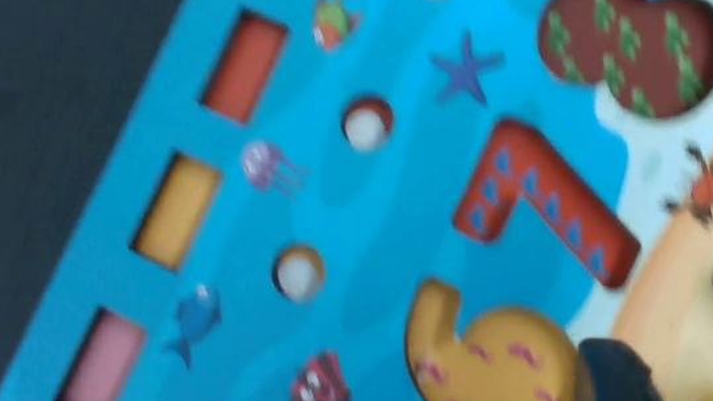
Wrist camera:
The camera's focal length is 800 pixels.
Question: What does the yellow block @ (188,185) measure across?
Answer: around 1.3cm

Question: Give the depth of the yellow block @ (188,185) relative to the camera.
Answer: around 18.8cm

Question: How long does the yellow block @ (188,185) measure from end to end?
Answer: around 2.5cm

